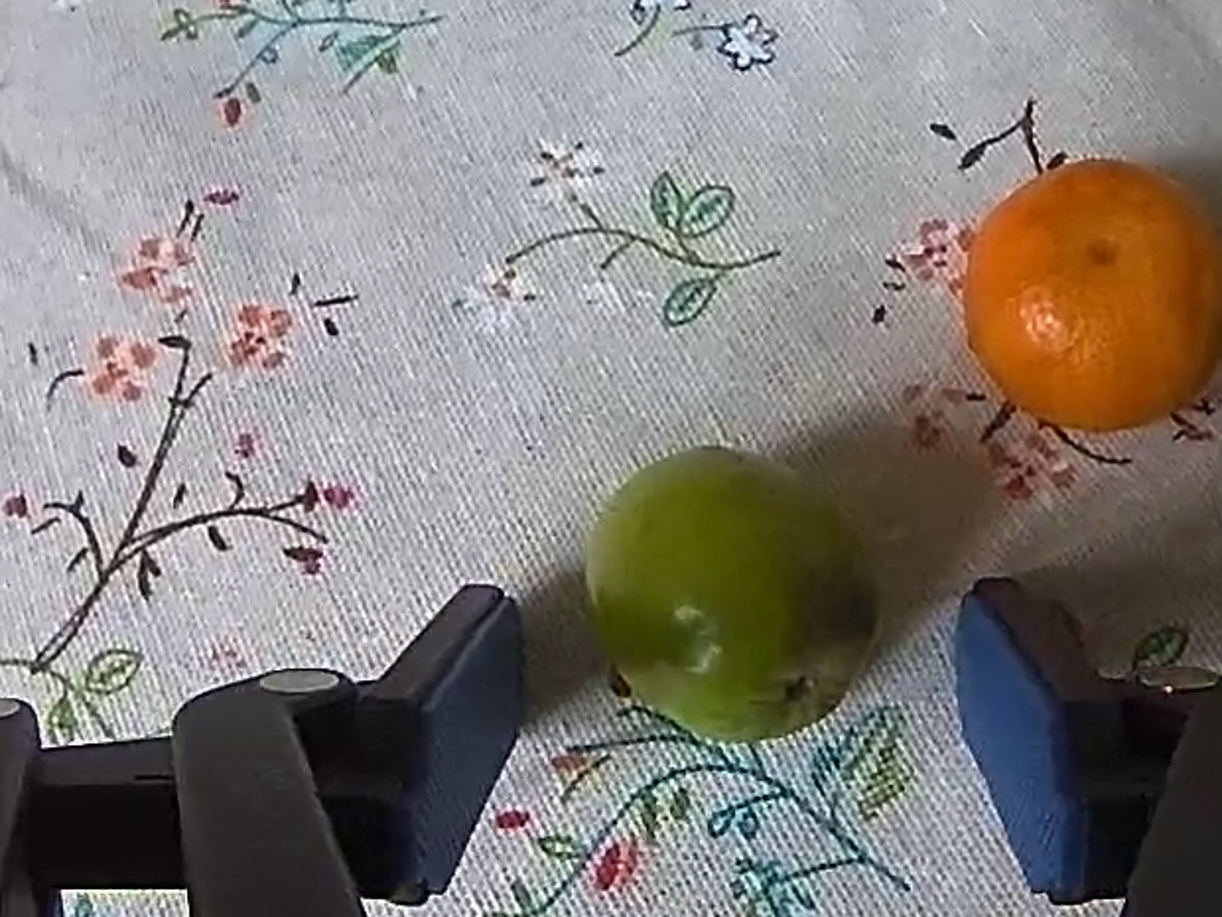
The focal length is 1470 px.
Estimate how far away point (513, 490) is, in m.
0.18
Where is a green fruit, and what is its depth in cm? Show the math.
Position in the image: (726, 590)
Edge pixels: (620, 487), (835, 702)
Size in pixels = √((835 − 620)² + (702 − 487)²) = 304 px
Physical size ≈ 3.1 cm
Distance = focal length × physical size ÷ size in pixels = 1470 × 3.1 ÷ 304 = 15.0 cm
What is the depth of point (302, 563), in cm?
17.1
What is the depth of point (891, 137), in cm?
20.1
